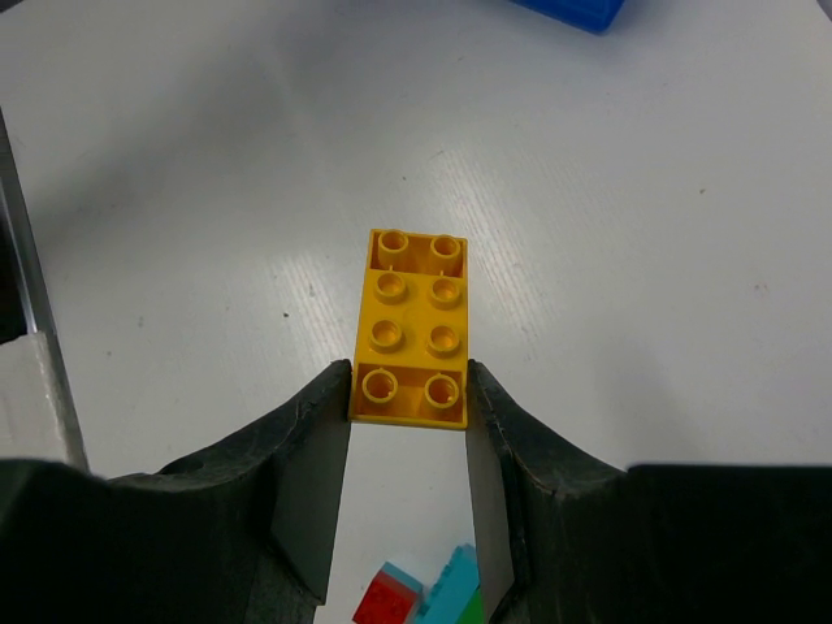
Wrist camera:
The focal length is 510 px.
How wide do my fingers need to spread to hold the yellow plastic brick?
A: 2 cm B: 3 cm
B

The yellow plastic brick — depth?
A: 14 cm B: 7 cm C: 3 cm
A

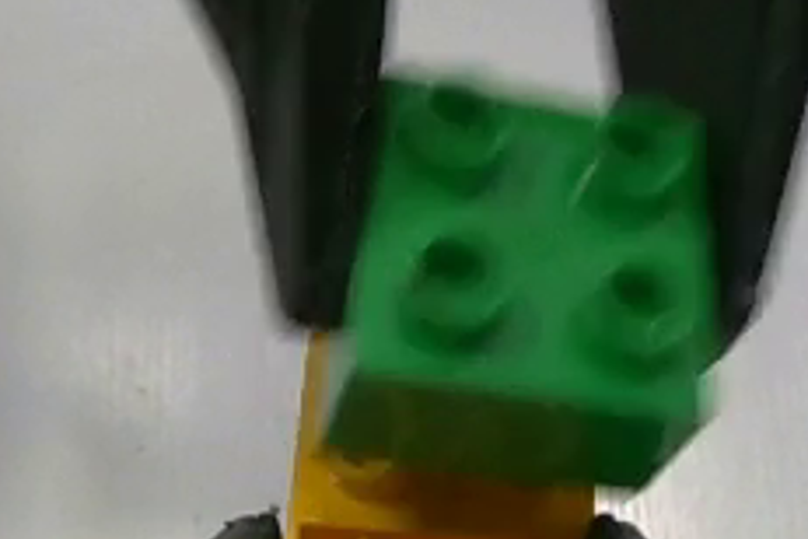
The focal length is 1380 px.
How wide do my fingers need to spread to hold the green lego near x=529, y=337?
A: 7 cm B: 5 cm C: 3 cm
C

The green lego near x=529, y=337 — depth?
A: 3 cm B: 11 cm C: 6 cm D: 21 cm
B

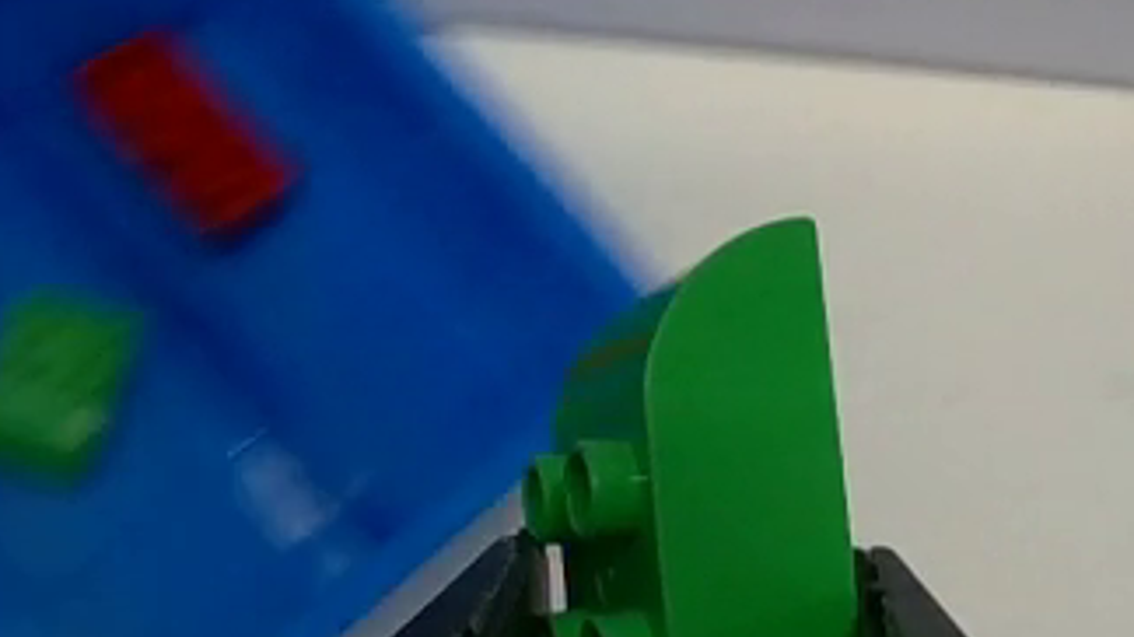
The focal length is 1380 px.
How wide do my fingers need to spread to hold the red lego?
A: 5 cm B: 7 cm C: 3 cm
C

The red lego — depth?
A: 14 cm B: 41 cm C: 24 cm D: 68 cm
B

